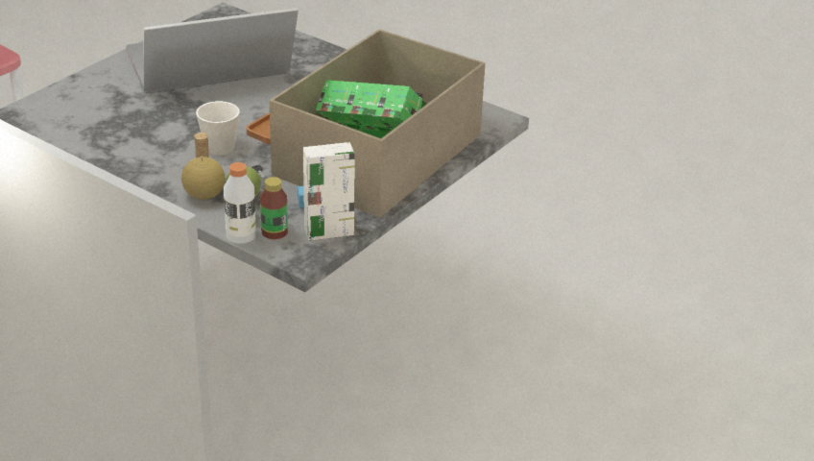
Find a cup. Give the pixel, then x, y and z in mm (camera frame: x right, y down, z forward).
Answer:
[219,126], at (-374, -208, 2679)

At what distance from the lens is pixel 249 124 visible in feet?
9.21

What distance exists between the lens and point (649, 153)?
4.18 metres

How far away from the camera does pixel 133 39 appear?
4704 millimetres

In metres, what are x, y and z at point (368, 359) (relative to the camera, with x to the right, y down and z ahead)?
(-0.096, 0.320, 3.326)

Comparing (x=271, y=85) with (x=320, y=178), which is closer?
(x=320, y=178)

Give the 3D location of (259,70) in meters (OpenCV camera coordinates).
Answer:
(-0.328, -0.355, 2.986)

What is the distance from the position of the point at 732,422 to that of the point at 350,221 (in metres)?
1.21

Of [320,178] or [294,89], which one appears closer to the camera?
[320,178]

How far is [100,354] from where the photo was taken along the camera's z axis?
93.64 inches

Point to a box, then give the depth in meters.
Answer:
(368, 105), 2.639 meters

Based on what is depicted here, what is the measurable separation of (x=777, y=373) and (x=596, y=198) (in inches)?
33.48

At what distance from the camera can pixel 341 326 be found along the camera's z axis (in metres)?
3.43

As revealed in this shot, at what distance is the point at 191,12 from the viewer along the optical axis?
192.62 inches

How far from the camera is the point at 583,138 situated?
4239mm

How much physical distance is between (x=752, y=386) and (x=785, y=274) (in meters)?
0.51

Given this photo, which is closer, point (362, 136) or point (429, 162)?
point (362, 136)

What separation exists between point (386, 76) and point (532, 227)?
107.0 cm

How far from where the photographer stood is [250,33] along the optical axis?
9.406 feet
